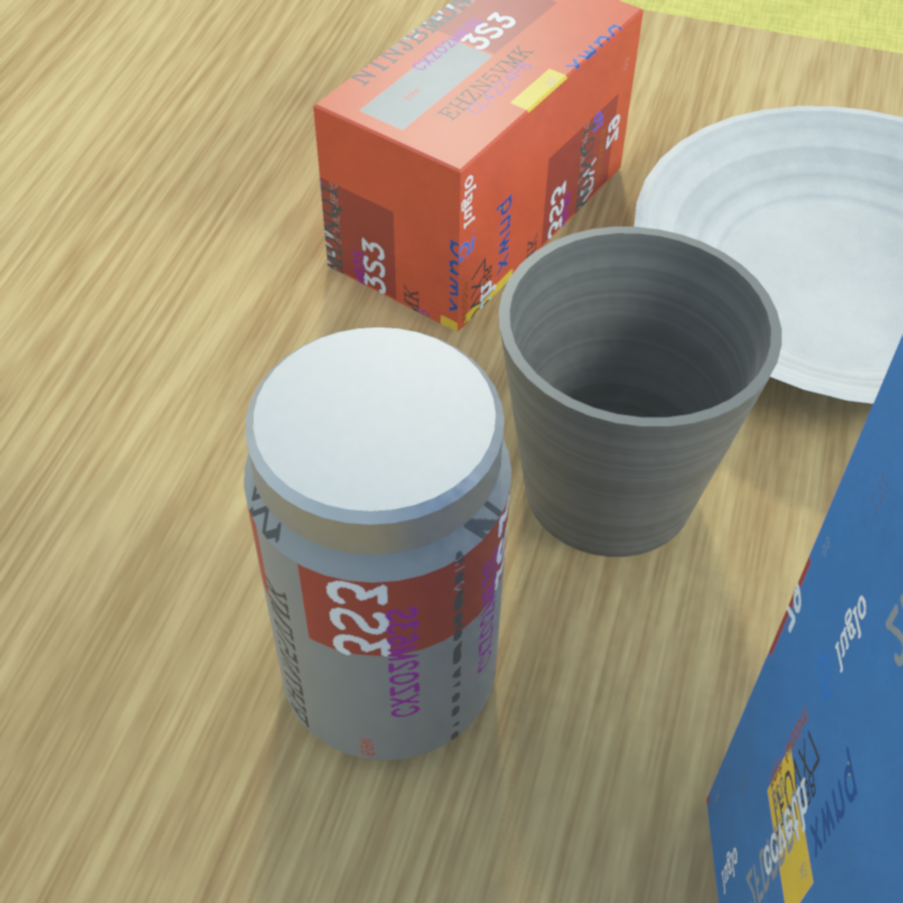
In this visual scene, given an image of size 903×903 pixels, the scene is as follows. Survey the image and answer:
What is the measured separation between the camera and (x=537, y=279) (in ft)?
1.181

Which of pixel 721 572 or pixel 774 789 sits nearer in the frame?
pixel 774 789

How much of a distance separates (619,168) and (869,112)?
102mm

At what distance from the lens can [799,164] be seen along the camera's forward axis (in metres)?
0.491

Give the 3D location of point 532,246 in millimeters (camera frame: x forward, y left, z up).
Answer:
(466, -31, 78)

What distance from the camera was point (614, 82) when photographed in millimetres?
459

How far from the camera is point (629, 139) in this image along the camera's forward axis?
51.9 centimetres

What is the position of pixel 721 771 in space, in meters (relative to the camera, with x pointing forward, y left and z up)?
(0.316, -0.070, -0.083)

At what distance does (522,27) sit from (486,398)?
0.724 ft

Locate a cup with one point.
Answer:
[631, 358]

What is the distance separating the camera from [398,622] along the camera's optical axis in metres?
0.279

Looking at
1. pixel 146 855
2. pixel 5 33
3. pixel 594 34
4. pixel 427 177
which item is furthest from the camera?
pixel 5 33

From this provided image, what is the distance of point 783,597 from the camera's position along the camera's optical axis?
37.5 centimetres

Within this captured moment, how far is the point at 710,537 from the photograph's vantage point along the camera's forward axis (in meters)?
0.389

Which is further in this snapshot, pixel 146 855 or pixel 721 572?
pixel 721 572

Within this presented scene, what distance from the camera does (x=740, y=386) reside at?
357mm

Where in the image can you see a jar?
(380, 535)

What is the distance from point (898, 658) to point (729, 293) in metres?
0.186

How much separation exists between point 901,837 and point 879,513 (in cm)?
5.1
